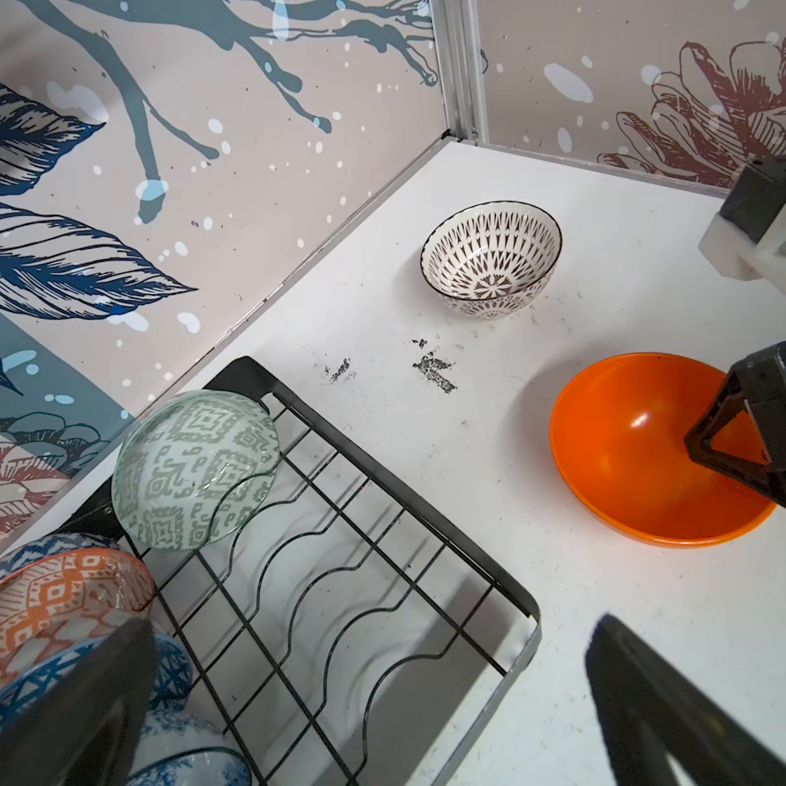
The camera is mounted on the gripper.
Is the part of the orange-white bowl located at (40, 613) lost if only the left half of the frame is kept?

no

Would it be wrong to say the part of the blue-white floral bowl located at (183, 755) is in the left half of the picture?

no

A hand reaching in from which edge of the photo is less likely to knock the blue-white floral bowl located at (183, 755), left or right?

right

